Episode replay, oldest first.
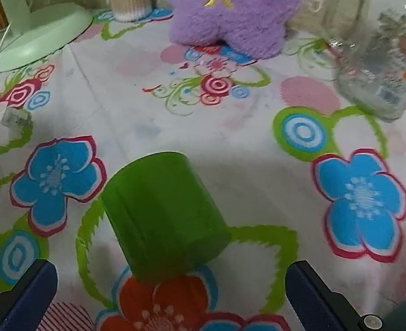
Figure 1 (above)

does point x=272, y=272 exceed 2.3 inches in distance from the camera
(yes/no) Yes
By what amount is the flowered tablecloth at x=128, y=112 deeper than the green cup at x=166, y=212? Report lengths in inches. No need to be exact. 4
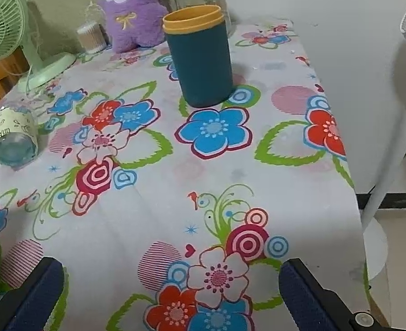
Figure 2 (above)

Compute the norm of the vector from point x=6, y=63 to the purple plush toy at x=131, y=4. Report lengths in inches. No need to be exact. 19
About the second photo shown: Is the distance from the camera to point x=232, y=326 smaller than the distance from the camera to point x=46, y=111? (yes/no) Yes
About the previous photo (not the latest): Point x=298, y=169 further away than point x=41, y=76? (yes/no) No
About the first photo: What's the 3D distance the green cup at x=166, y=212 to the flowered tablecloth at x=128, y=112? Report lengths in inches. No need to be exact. 5
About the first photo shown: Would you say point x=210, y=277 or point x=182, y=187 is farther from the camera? point x=210, y=277
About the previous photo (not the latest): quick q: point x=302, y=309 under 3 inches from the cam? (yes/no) No
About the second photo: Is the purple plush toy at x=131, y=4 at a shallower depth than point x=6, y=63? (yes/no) Yes
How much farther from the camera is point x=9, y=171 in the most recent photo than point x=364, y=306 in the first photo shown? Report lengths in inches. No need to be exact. 7
